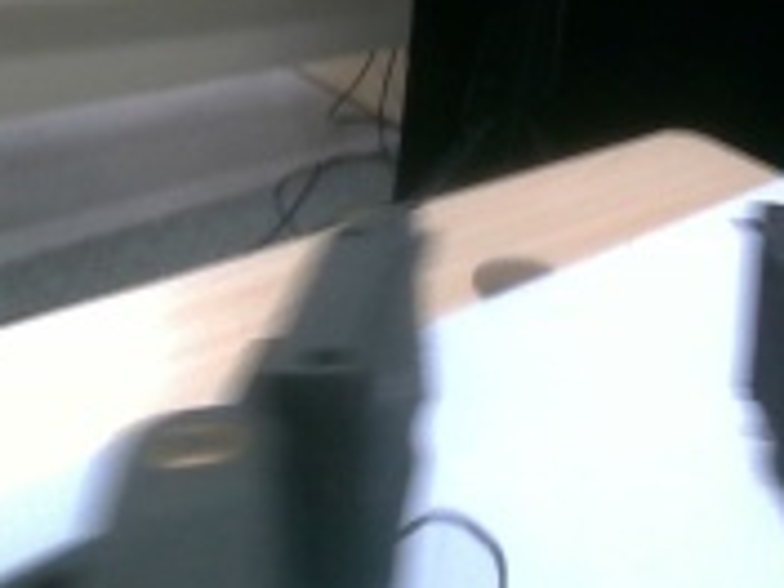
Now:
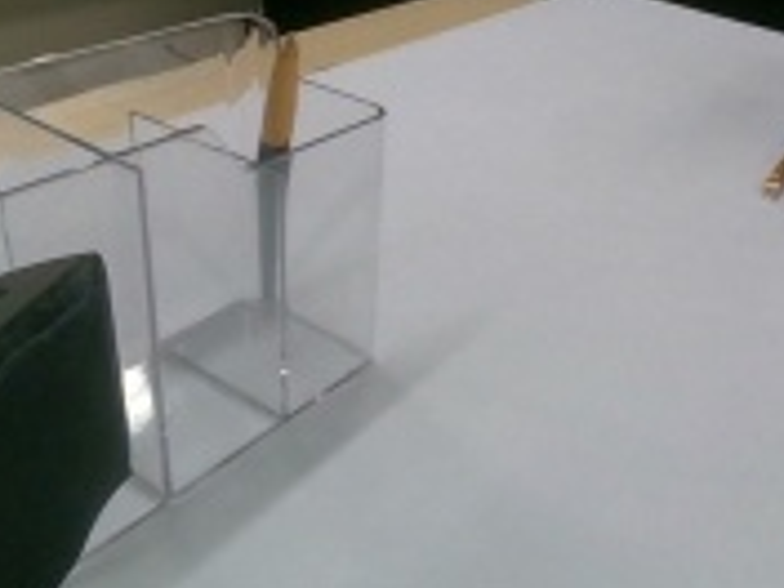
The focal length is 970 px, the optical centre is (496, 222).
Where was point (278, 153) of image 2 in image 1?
out of view
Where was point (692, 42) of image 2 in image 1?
out of view
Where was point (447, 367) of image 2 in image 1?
out of view
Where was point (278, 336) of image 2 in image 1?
out of view
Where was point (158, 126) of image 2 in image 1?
out of view
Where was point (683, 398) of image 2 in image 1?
out of view
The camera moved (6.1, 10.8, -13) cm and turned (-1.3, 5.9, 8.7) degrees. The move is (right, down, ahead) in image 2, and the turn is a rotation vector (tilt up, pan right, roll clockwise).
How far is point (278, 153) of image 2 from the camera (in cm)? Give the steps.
In image 1: out of view, so can't triangulate
Depth by eye ≈ 23.7 cm
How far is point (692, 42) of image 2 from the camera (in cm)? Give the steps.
In image 1: out of view, so can't triangulate
Depth by eye ≈ 64.3 cm
